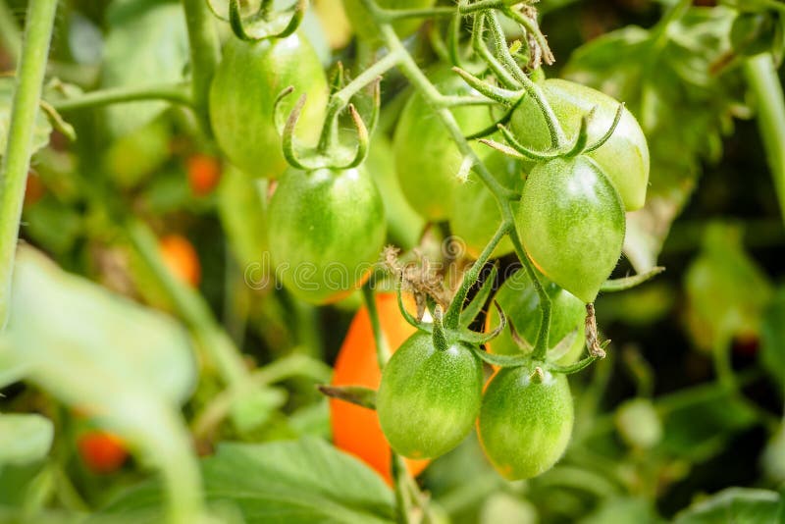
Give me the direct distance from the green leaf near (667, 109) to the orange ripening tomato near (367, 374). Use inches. I get 6.2 in.
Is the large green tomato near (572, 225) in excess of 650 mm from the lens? No.
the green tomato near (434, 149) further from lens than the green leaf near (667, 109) No.
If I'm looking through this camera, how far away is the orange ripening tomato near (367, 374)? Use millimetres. It's 383 mm away.
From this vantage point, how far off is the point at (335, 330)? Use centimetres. Roughly 69.2 cm from the viewpoint.
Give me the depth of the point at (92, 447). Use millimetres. Estimated at 593 mm.
